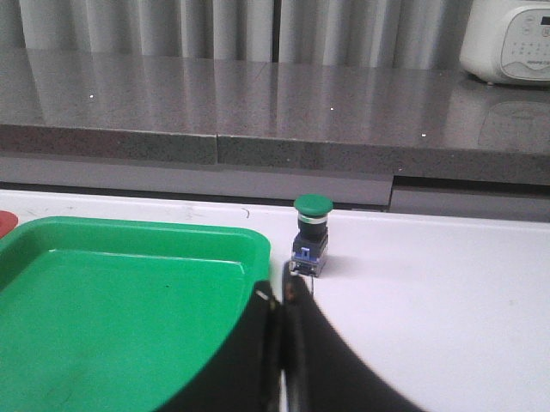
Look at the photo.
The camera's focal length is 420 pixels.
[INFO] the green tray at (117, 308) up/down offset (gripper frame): down 15.0cm
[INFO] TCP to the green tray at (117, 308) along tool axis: 21.3cm
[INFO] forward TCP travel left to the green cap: 27.7cm
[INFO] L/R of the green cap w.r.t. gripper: right
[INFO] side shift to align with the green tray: left 13.9cm
